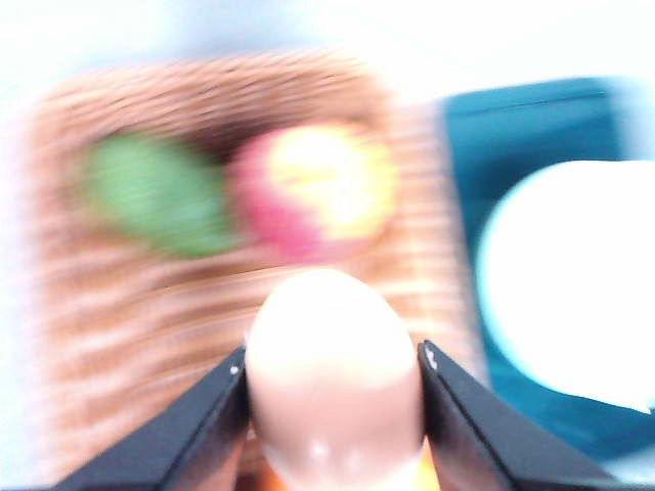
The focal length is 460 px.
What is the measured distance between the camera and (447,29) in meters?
0.336

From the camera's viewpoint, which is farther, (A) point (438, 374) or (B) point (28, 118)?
(B) point (28, 118)

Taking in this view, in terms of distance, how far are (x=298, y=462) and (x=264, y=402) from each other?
1.5cm

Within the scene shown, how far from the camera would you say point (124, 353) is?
10.22 inches

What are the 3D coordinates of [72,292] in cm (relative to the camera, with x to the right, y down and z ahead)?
(-13.4, 2.4, 23.4)

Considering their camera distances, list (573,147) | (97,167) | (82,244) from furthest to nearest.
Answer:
(573,147), (82,244), (97,167)

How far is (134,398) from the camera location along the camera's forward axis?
0.851 ft

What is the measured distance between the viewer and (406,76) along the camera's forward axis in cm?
32.6

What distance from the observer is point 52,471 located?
0.203 meters

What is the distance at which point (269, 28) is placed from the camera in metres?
0.314

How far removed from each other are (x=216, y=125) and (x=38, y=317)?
13.3cm

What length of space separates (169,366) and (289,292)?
0.187m

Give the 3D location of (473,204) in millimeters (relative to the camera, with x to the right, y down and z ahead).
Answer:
(91, -28, 321)

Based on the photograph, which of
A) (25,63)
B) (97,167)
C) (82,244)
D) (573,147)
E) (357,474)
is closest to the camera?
(357,474)

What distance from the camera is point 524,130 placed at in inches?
13.14

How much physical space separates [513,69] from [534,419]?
247 mm

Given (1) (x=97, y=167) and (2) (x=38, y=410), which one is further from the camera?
(2) (x=38, y=410)

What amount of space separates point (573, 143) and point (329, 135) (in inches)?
8.03

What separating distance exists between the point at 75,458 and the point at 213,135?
180mm

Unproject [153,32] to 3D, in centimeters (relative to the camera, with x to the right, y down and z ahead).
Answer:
(-12.0, -13.6, 30.0)

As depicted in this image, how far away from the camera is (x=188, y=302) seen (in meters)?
0.273

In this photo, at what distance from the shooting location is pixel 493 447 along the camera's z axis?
0.078m
